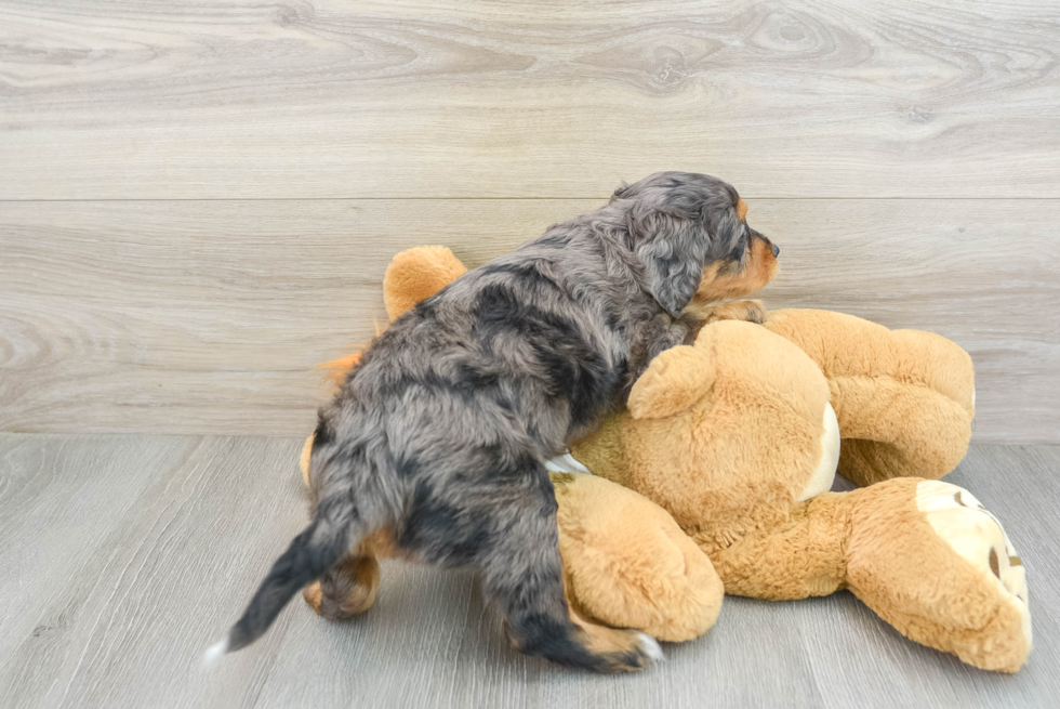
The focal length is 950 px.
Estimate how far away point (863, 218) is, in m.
0.676
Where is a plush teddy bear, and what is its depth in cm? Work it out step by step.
Position in the image: (779, 480)
Endpoints: (335, 366), (1017, 555)
Size in the image = sqrt((1017 - 335)^2 + (555 - 366)^2) = 708 px
Real size ≈ 42.0 cm
Depth = focal length * real size / size in the image = 950 * 42.0 / 708 = 56.4 cm
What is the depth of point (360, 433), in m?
0.511
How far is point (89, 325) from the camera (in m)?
0.753
